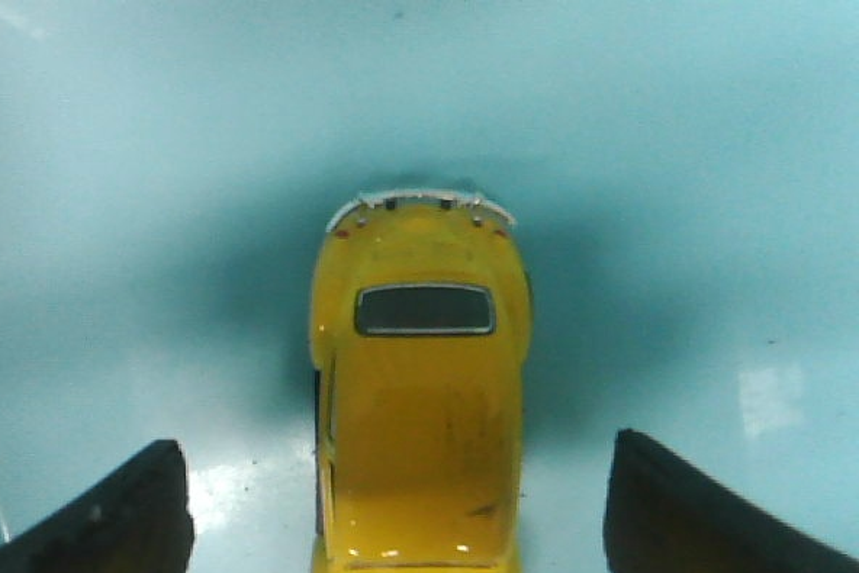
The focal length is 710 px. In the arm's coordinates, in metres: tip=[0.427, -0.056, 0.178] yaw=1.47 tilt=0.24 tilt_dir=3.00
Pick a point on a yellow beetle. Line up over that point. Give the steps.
Yellow beetle: at (417, 451)
Going straight down, the gripper lands at: (391, 508)
Error right in the image: about 0.004 m
Error up in the image: about 0.010 m
Image right, in the arm's axes = (cos(yaw), sin(yaw)) = (cos(1.47), sin(1.47)) = (0.101, 0.995)
Image up, in the arm's axes = (-sin(yaw), cos(yaw)) = (-0.995, 0.101)
Move = error right * image right + error up * image up = 0.004 * (0.101, 0.995) + 0.010 * (-0.995, 0.101) = (-0.010, 0.005) m
New position = tip + move = (0.427, -0.056) + (-0.010, 0.005) = (0.417, -0.051) m
Length of the move = sqrt((-0.010)^2 + 0.005^2) = 0.011 m
Lined up to begin with (within 0.02 m)? 0.011 < 0.02, so yes
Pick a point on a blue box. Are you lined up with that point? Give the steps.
Blue box: at (148, 176)
Going straight down, the gripper lands at: (391, 508)
Error right in the image: about -0.053 m
Error up in the image: about 0.057 m
Image right, in the arm's axes = (cos(yaw), sin(yaw)) = (cos(1.47), sin(1.47)) = (0.101, 0.995)
Image up, in the arm's axes = (-sin(yaw), cos(yaw)) = (-0.995, 0.101)
Move = error right * image right + error up * image up = -0.053 * (0.101, 0.995) + 0.057 * (-0.995, 0.101) = (-0.062, -0.047) m
New position = tip + move = (0.427, -0.056) + (-0.062, -0.047) = (0.365, -0.103) m
Length of the move = sqrt((-0.062)^2 + (-0.047)^2) = 0.078 m
Lined up (within 0.02 m)? 0.078 >= 0.02, so no
